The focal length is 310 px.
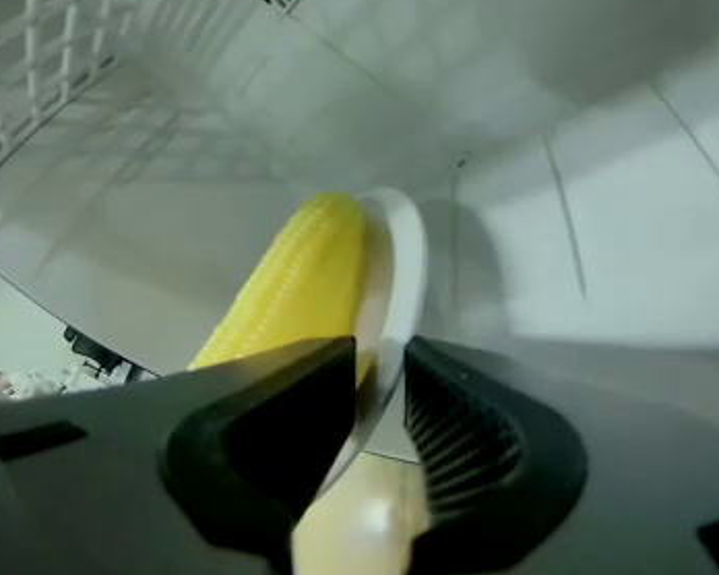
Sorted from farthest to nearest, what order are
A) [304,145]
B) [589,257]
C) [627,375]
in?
[304,145] → [589,257] → [627,375]

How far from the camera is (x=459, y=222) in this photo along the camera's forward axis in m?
0.170

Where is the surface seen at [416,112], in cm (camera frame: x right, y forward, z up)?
(4.1, 20.0, 12.6)

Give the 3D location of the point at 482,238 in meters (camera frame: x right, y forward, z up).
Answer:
(0.063, 0.153, 0.023)

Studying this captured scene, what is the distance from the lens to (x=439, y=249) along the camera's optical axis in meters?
0.174

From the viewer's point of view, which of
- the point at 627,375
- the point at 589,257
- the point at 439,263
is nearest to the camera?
the point at 627,375

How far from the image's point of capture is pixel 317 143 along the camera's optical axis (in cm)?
25.1

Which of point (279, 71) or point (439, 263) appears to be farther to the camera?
point (279, 71)

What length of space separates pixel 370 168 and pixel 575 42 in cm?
18.4

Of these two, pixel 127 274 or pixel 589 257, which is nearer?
pixel 589 257

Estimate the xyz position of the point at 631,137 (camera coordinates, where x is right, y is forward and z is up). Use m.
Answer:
(0.126, 0.102, 0.060)

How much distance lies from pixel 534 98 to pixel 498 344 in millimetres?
152

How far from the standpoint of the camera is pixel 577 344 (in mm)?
101

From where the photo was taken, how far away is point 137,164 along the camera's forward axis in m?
0.209

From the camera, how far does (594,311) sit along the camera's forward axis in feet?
0.327

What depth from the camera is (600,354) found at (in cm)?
9.4

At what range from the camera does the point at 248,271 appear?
26.6cm

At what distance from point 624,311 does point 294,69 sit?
0.803 ft

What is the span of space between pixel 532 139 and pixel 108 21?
0.295 metres

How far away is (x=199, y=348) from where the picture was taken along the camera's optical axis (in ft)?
0.767

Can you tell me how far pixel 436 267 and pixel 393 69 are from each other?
13.7 centimetres

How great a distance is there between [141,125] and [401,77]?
0.715ft

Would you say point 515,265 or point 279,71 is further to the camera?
point 279,71
